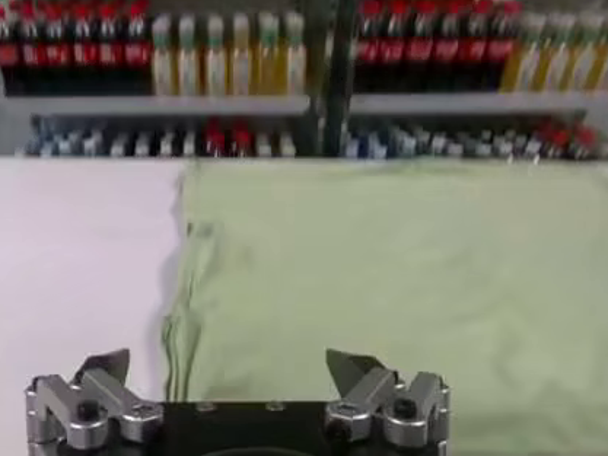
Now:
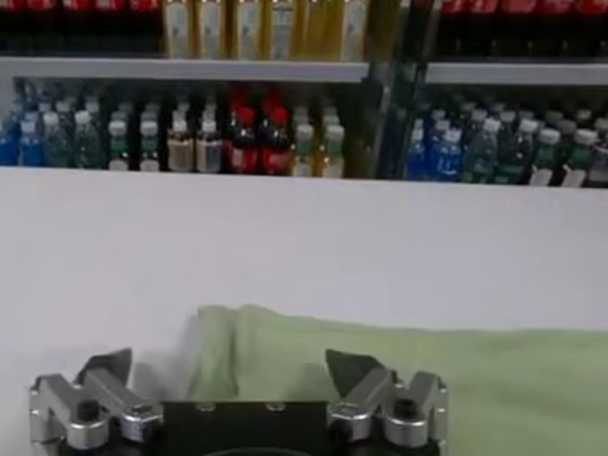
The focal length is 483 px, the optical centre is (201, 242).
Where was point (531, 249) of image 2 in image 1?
[344, 187]
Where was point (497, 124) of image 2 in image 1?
[414, 142]
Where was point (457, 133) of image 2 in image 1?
[383, 149]
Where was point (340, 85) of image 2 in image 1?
[291, 118]
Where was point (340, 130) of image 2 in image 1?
[292, 150]
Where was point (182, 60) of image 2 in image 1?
[167, 98]
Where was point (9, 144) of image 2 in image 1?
hidden
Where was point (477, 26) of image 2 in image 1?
[388, 69]
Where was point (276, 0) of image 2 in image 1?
[236, 52]
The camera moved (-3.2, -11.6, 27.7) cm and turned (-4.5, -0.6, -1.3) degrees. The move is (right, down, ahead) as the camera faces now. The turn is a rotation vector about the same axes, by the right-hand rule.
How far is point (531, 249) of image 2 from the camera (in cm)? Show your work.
Match in image 1: (344, 187)
Lens distortion: small
Without the rotation = (344, 187) rotated by (4.5, 0.6, 1.3) degrees = (353, 151)
Disparity in x = 353 − 531 = -178 px
Pixels from centre = 353 − 201 = 152 px
Depth = (focal length × move right − pixels from centre × move ahead) / disparity = (483 × (-3.2) − 152 × 27.7) / (-178) = (-1545.6 − 4210.4) / (-178) = -5756 / (-178) = 32.3 cm
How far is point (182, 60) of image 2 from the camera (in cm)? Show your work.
Match in image 1: (167, 98)
Lens distortion: small
Without the rotation = (167, 98) rotated by (4.5, 0.6, 1.3) degrees = (175, 55)
Disparity in x = 175 − 182 = -7 px, too small to triangulate
Depth ≈ 101.0 cm
